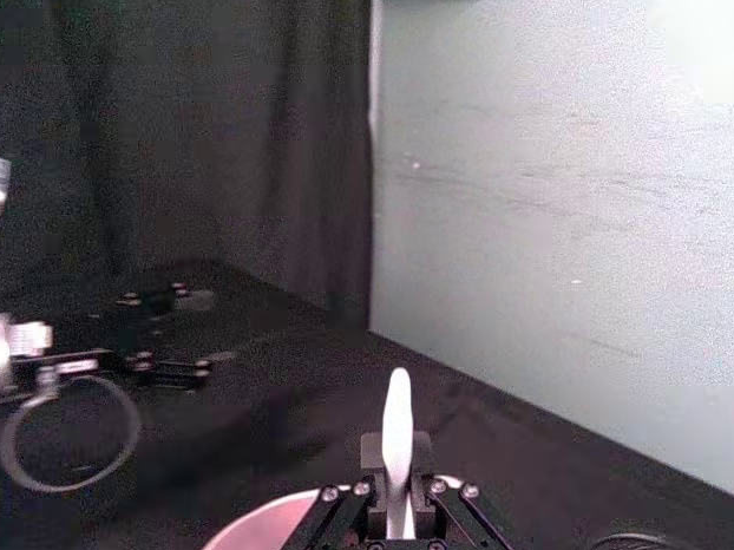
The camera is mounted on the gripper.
Operator: What is the depth value of the spot at (430, 124)?
Robot: 83.3 centimetres
Operator: Does the gap between the lens and the spot at (32, 60) exceed 30 centimetres? Yes or no?
Robot: yes
Operator: Compute the norm of the vector from the spot at (511, 128) to the spot at (411, 39).
Robot: 24.8 centimetres
Operator: Verify: the spot at (411, 39) has smaller depth from the camera than the spot at (623, 171). Yes or no?
Robot: no
Operator: What depth does the camera see the spot at (485, 257) at?
Robot: 82.7 centimetres
